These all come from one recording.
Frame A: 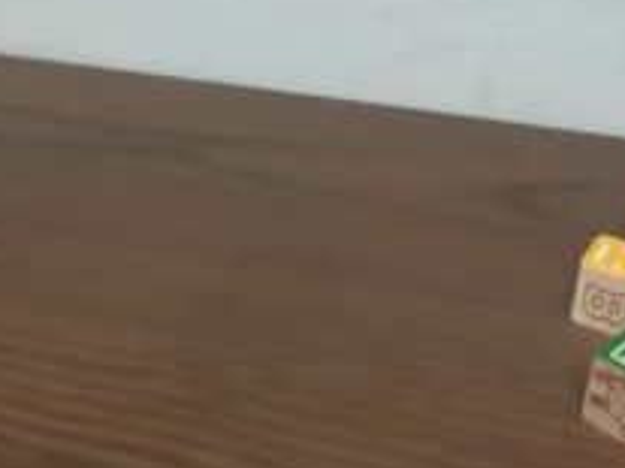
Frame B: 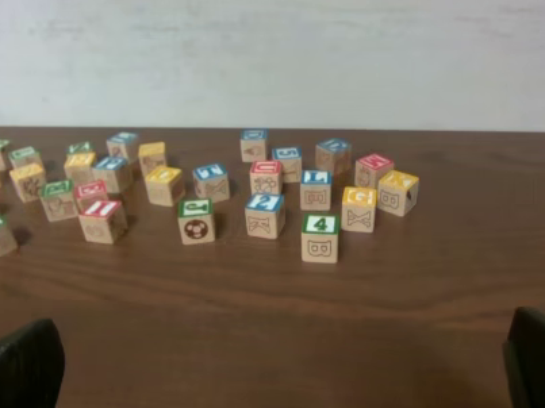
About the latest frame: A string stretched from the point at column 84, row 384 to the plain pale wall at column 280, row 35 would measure 0.45 m.
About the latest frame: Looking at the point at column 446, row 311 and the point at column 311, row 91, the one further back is the point at column 311, row 91.
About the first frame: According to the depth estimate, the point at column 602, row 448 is 0.36 m from the camera.
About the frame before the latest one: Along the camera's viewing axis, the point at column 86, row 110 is 0.61 m out.
